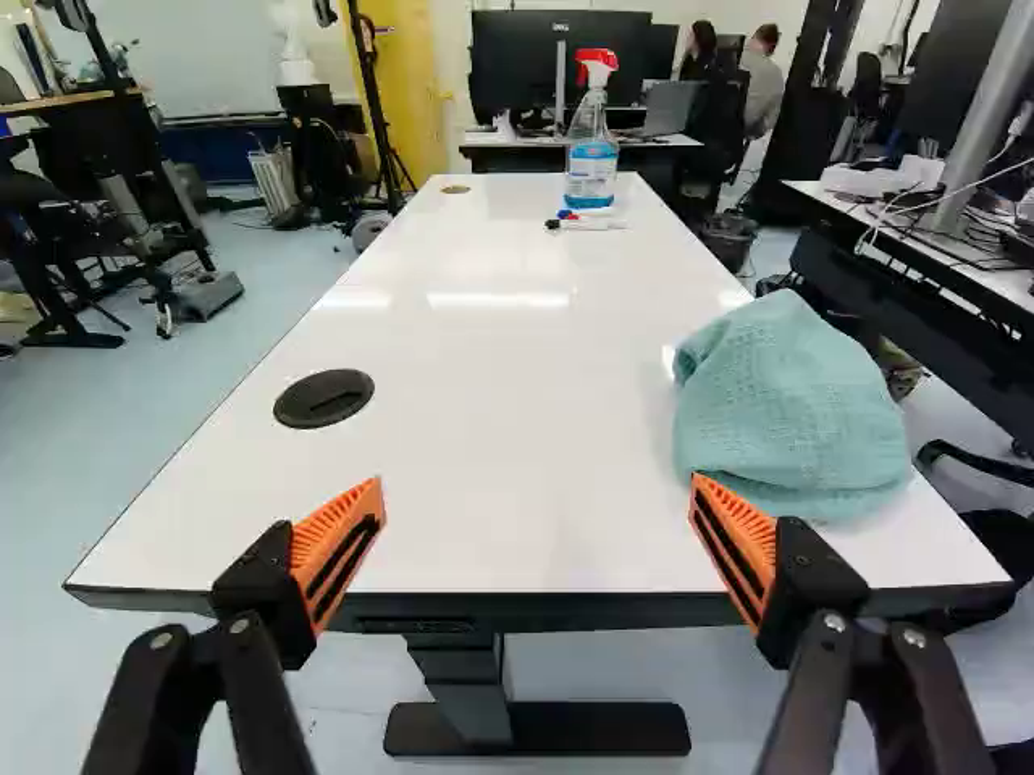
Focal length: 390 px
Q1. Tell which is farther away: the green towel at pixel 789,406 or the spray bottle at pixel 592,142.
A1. spray bottle

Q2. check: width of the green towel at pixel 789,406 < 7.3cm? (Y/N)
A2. N

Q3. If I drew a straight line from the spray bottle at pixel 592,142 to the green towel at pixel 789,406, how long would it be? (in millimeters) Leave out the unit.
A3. 737

